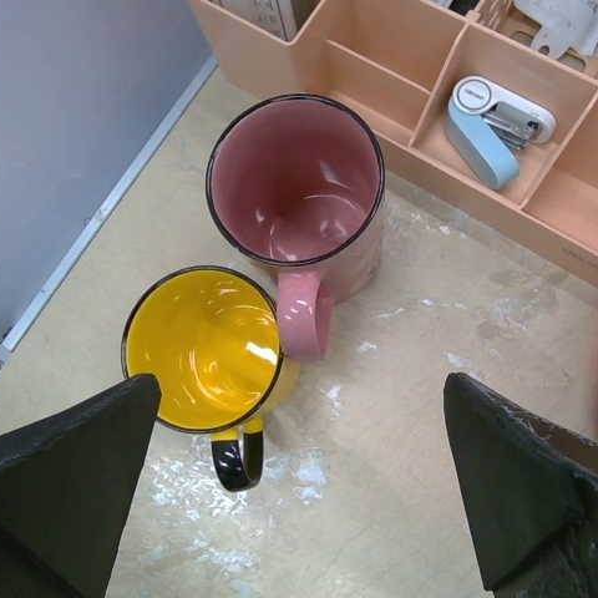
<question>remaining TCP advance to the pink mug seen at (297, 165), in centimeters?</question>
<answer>17.3 cm from the fingertips.</answer>
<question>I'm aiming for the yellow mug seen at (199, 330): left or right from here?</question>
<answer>That's left.</answer>
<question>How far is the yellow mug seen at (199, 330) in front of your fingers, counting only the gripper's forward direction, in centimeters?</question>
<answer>About 12.5 cm, forward only.</answer>
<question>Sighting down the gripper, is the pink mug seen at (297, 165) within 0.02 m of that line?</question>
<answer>No</answer>
